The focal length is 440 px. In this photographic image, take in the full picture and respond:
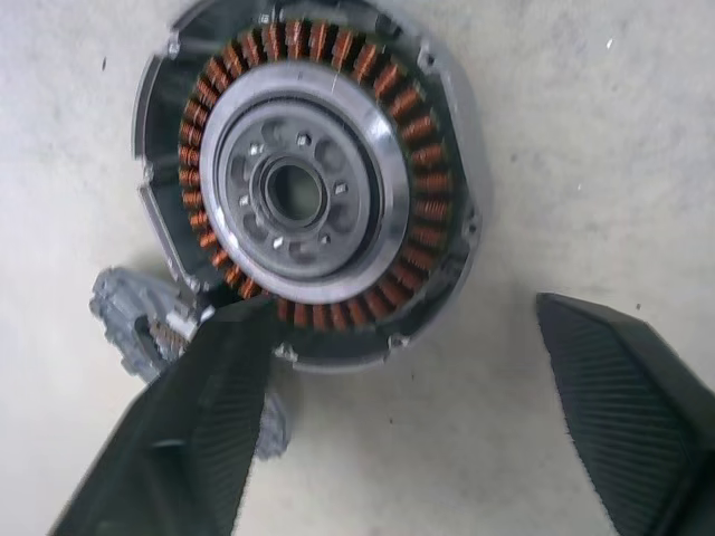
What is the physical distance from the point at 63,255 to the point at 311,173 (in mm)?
136

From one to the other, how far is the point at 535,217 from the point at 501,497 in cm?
8.2

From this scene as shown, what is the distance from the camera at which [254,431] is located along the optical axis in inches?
3.26

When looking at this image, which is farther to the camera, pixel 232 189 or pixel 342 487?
pixel 342 487

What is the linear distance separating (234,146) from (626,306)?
0.10 metres

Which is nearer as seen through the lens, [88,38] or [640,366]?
[640,366]

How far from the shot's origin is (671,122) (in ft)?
0.28

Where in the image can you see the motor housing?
(307,184)

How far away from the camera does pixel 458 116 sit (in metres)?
0.09

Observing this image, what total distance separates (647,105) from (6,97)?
0.20m

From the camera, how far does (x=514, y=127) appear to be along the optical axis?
9.4cm

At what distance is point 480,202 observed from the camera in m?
0.10

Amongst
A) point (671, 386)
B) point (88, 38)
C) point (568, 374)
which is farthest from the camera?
point (88, 38)

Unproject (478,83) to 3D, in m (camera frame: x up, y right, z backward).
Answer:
(0.040, 0.025, -0.093)

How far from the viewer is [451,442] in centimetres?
12.7

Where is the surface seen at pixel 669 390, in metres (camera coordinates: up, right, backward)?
(-0.017, 0.044, -0.062)

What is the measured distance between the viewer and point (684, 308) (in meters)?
0.10

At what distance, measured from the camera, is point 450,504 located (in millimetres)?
136
